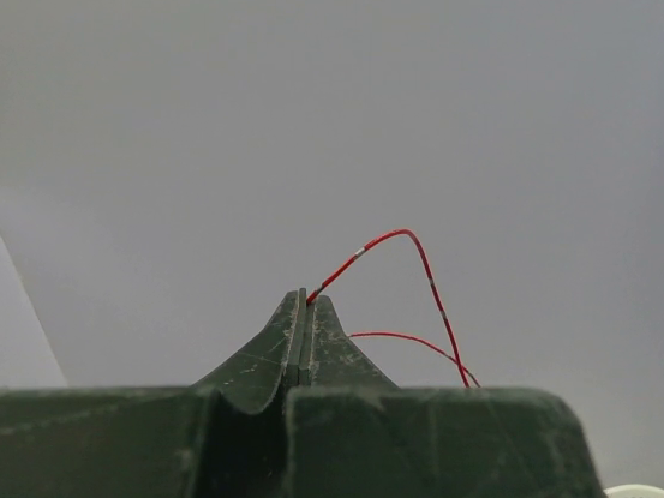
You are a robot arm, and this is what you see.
Q1. Depth of the point at column 33, row 352 from the viewer?
A1. 62.0 centimetres.

Q2. For this image, determine the depth of the point at column 592, row 430.
A2. 84.4 centimetres.

Q3. What is the depth value of the point at column 615, row 294?
A3. 81.0 centimetres.

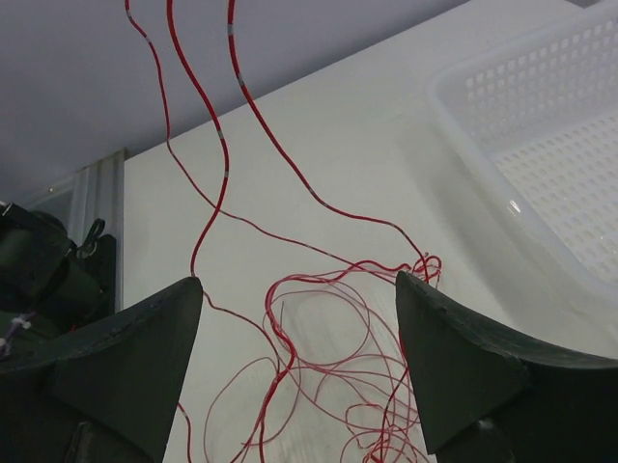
Q4. Depth of the point at column 79, row 136 from the viewer?
A4. 59.3 centimetres.

Q5. For this image, determine the depth of the point at column 51, row 224.
A5. 37.5 centimetres.

Q6. What is the depth value of the point at column 491, row 408?
A6. 7.0 centimetres.

